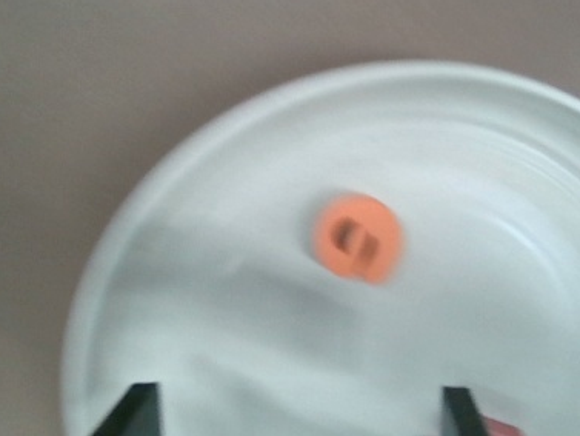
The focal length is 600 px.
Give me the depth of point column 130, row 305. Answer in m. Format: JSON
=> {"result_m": 0.184}
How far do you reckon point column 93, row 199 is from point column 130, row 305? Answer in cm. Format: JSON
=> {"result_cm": 3.5}
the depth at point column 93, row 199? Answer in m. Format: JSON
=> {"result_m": 0.191}
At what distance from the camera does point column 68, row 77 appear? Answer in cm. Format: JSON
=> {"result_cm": 18.3}
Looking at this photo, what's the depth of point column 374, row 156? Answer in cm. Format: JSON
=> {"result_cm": 17.4}
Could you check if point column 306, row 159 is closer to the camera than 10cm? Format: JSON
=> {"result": false}
